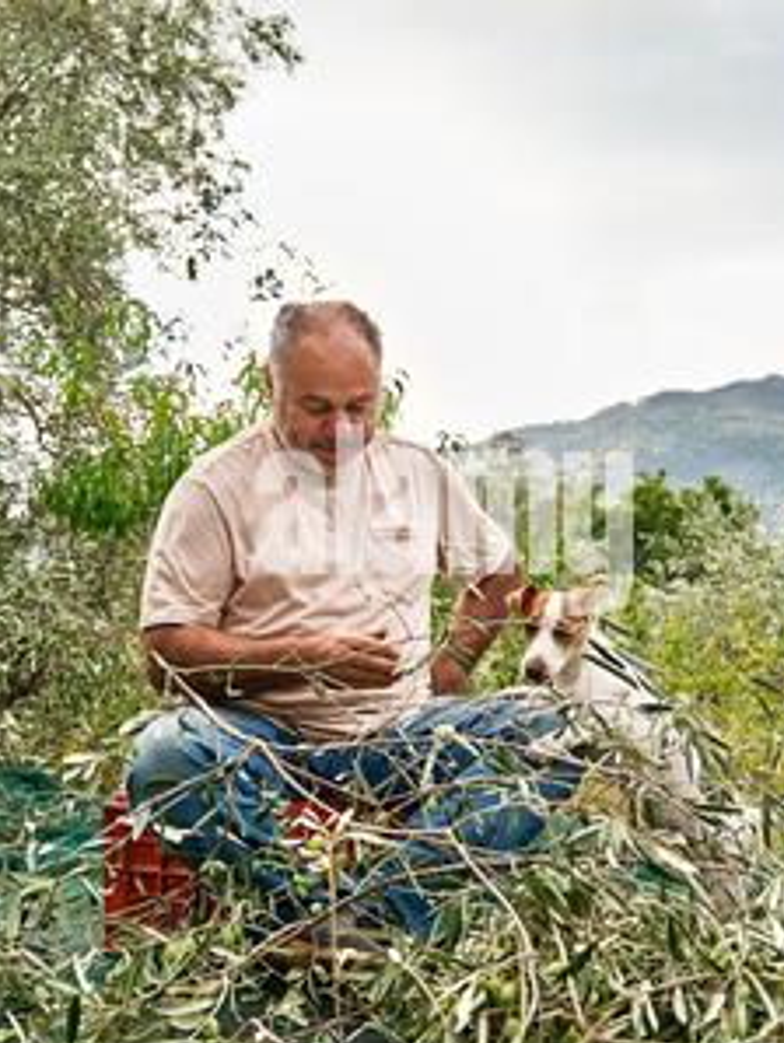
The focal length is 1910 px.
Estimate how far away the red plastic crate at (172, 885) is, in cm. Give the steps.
Endpoints: (101, 819), (339, 818)
Actual size ≈ 33.4 cm
Apparent size = √((339 - 101)² + (819 - 818)²) = 238 px
Depth = focal length · actual size / apparent size = 1910 · 33.4 / 238 = 268.0 cm
